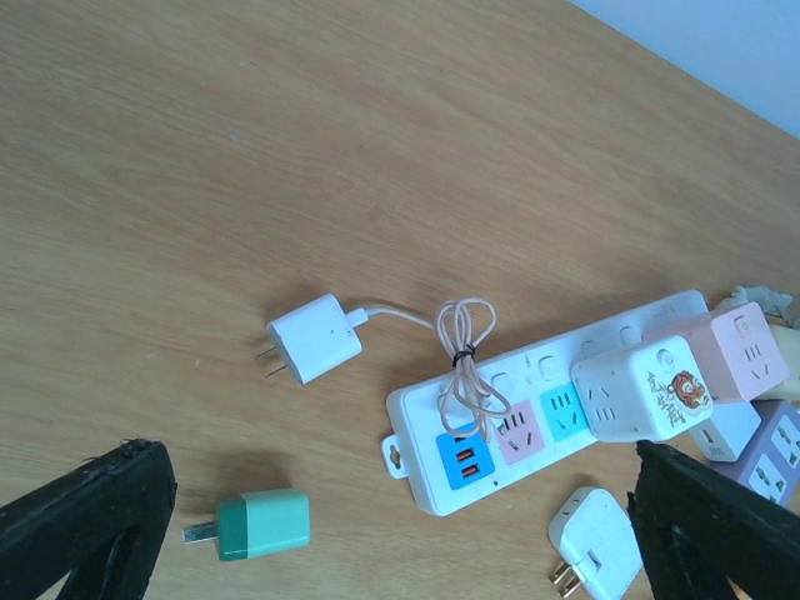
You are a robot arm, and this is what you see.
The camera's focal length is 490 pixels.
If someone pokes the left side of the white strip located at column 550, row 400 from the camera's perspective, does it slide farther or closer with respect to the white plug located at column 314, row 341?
Farther.
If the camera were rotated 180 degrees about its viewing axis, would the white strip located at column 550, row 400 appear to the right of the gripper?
No.
